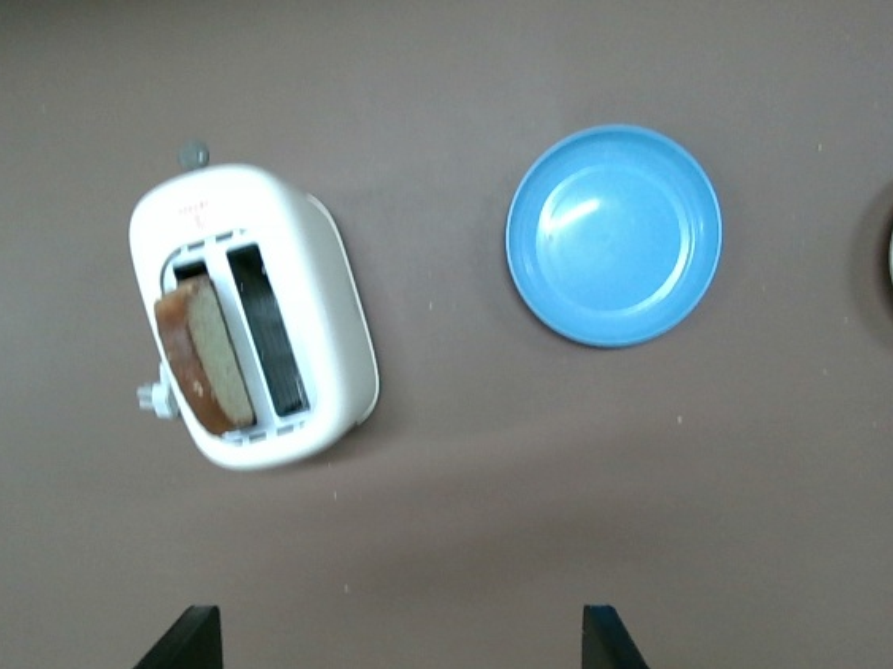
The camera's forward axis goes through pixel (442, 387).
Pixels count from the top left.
Query: Give me the signed offset of the toaster from the camera along each of the axes x right, y down, z forward, in inches.
Result: (-5.9, -4.6, 17.3)
Query: Can you work out the 3D position of the bread slice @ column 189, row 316 relative to the camera? Please use x right, y down, z forward and give the numbers in inches.
Result: (-6.4, -1.8, 15.4)
